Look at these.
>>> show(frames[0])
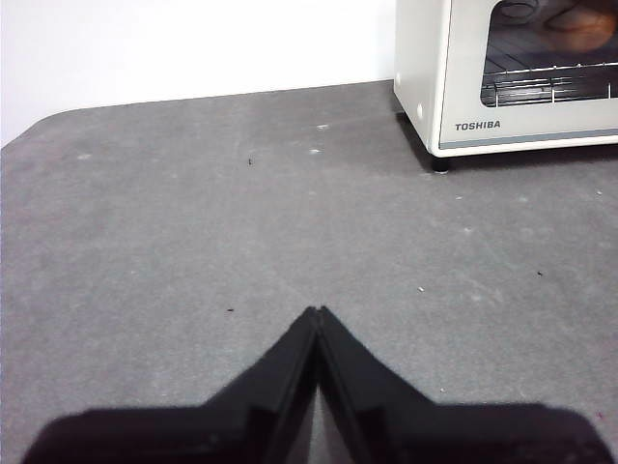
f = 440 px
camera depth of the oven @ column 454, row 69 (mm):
372
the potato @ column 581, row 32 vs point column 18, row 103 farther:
point column 18, row 103
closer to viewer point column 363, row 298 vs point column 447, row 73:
point column 363, row 298
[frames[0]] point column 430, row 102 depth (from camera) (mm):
405
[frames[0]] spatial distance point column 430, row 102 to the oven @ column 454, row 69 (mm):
39
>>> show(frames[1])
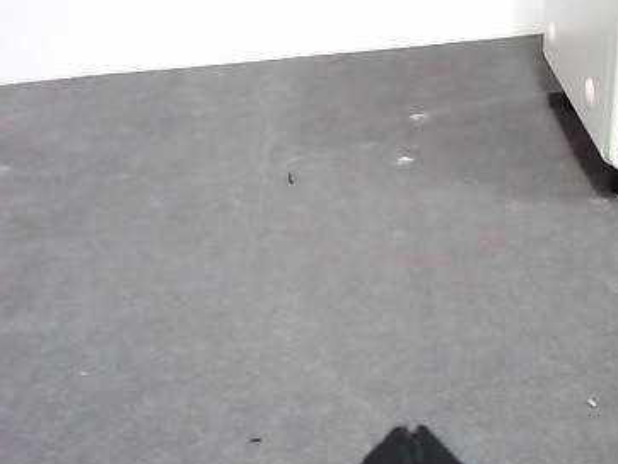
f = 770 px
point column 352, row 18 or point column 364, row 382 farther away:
point column 352, row 18
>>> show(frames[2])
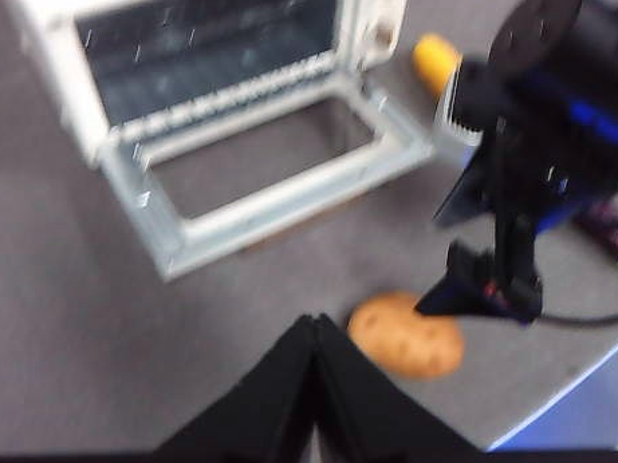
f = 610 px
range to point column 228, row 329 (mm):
530
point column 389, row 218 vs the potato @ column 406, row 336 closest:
potato @ column 406, row 336
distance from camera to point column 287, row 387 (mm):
97
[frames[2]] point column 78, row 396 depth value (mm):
492
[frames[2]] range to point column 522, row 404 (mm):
510
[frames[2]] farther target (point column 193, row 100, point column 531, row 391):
point column 193, row 100
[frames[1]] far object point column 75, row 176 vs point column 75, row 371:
point column 75, row 176
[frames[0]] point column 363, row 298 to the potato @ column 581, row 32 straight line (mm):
285
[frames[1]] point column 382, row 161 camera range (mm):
522
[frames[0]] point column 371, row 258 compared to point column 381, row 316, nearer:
point column 381, row 316
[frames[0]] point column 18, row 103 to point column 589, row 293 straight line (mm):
822
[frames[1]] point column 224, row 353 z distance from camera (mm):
355
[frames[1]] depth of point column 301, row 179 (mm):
511
